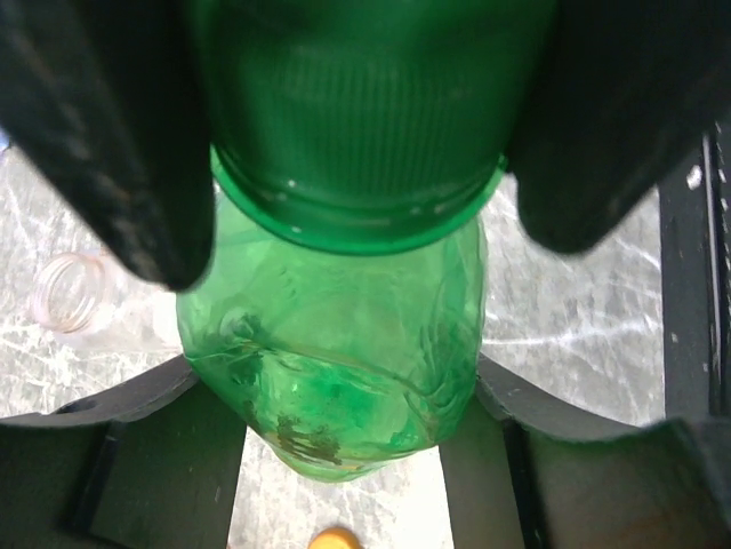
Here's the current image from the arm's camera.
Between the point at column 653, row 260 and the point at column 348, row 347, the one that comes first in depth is the point at column 348, row 347.
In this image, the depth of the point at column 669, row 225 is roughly 30.5 centimeters.
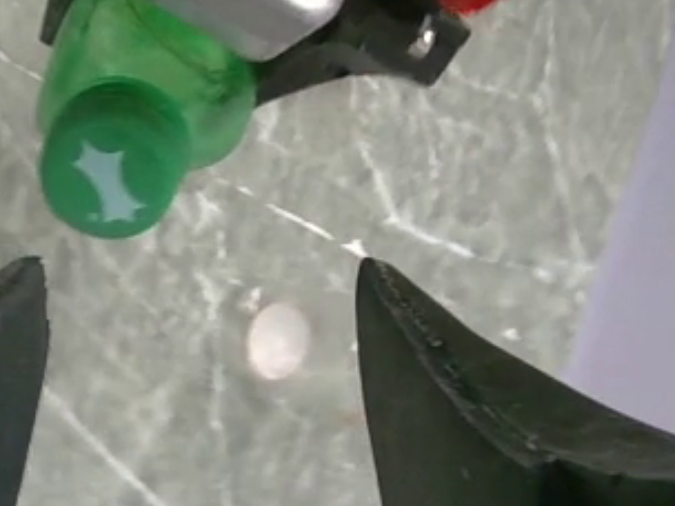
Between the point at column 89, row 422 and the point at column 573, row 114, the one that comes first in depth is the point at column 89, row 422.
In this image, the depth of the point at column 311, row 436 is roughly 61.0 centimeters.
